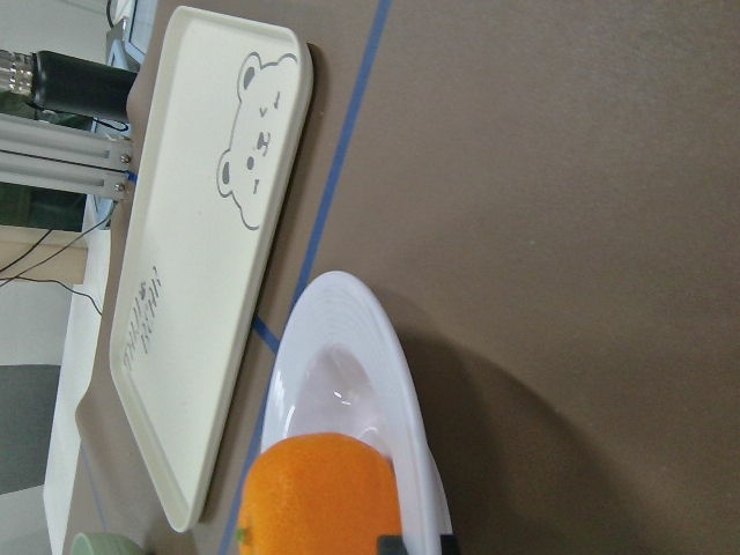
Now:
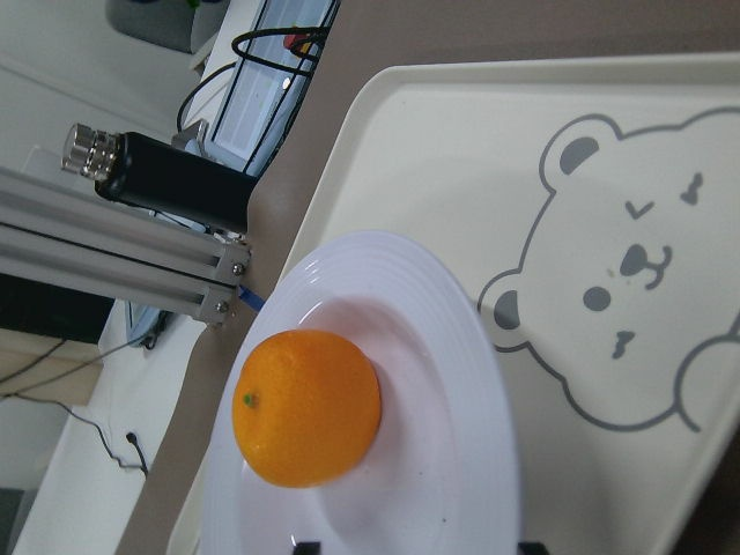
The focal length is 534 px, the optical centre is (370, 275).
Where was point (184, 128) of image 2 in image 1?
[114, 25]
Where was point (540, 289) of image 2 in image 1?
hidden
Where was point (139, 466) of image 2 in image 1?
hidden
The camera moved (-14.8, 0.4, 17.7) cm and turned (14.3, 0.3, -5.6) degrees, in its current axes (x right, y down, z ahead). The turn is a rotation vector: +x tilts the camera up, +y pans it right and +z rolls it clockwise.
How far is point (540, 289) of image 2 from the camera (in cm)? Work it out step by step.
Same point in image 1: hidden, so can't triangulate
Depth ~ 21.9 cm
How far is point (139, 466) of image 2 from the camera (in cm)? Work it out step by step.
Same point in image 1: hidden, so can't triangulate
Depth ~ 75.1 cm
